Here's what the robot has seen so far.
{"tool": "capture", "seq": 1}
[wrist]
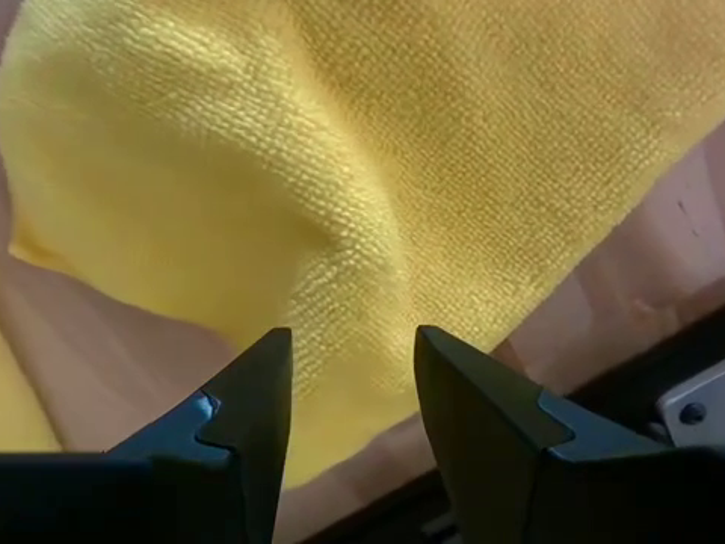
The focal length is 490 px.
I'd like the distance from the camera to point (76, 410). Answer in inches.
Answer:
6.9
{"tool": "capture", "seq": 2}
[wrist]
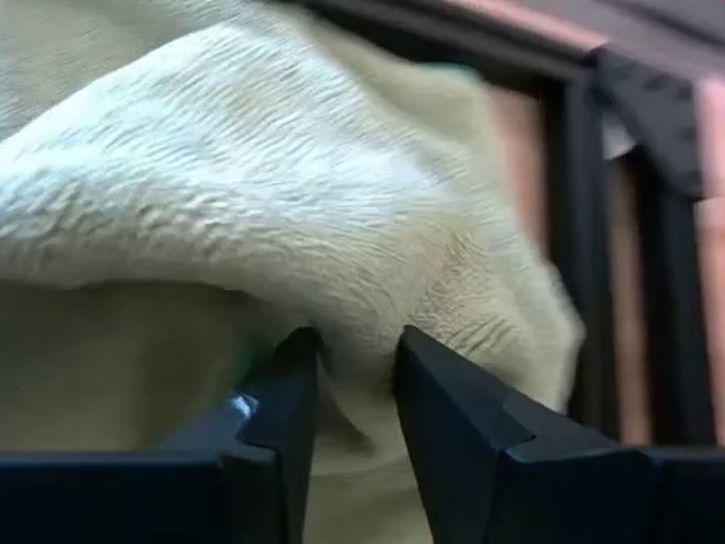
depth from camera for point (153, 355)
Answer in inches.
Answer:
4.9
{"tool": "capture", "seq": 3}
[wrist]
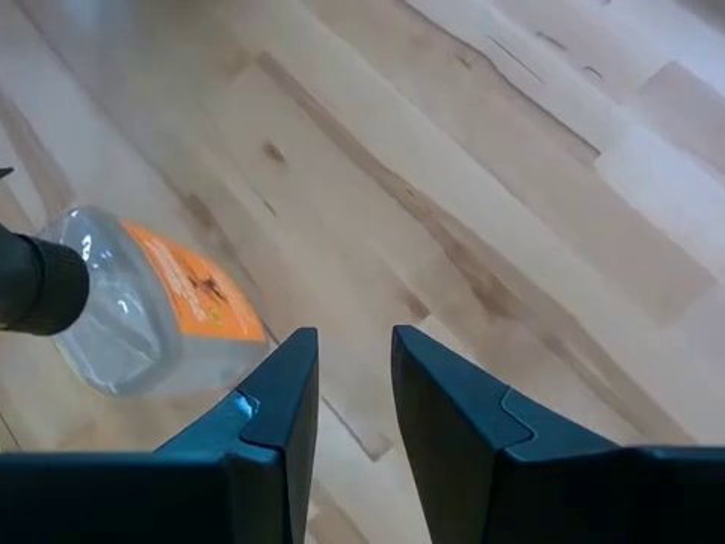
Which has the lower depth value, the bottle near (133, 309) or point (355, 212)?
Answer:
bottle near (133, 309)
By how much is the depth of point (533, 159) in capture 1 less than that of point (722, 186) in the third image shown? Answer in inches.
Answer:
7.4
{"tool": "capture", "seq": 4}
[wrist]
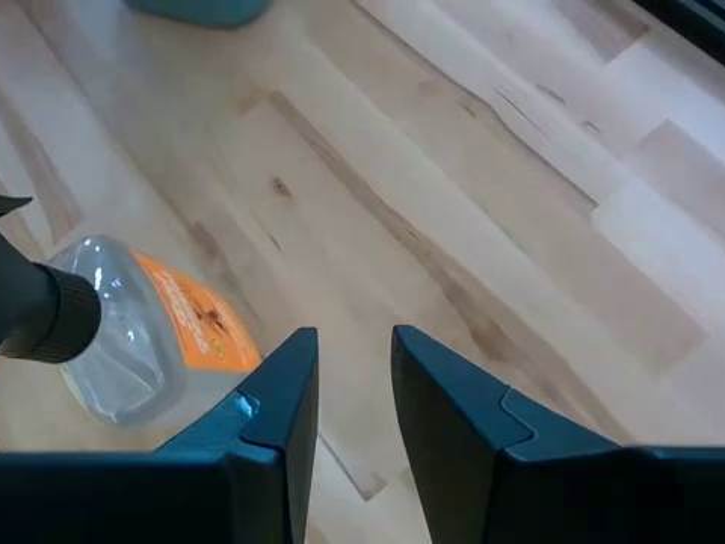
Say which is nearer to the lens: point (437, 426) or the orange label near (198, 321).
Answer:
point (437, 426)
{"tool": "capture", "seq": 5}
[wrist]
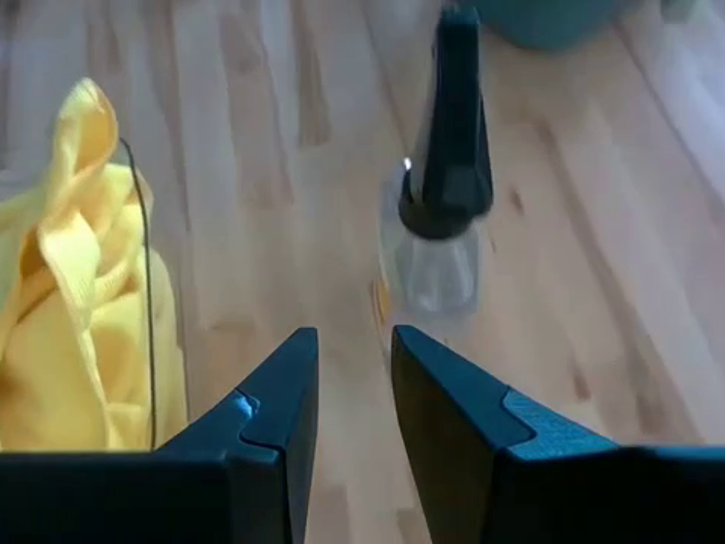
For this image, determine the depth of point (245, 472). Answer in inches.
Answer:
1.5
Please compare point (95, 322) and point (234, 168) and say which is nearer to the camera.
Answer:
point (95, 322)
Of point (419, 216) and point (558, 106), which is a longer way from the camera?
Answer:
point (558, 106)
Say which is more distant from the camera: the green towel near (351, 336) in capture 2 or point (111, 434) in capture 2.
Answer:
point (111, 434) in capture 2
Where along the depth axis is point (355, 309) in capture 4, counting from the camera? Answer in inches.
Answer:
12.9
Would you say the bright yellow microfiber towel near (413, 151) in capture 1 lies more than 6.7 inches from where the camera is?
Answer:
No
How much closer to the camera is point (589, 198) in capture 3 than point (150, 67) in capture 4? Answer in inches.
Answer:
3.2
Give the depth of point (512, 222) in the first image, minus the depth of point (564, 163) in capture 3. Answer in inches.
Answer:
-7.6
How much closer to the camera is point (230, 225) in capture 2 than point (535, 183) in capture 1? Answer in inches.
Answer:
1.1
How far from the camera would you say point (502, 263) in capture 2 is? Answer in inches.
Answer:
5.4
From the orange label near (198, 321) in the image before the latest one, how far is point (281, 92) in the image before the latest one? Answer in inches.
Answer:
8.4
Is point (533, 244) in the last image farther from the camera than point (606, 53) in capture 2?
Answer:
Yes
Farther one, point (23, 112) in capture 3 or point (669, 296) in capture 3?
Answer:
point (23, 112) in capture 3
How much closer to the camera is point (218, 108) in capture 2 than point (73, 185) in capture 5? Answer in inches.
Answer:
5.3
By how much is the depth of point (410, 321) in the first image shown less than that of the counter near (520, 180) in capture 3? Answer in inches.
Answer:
7.8
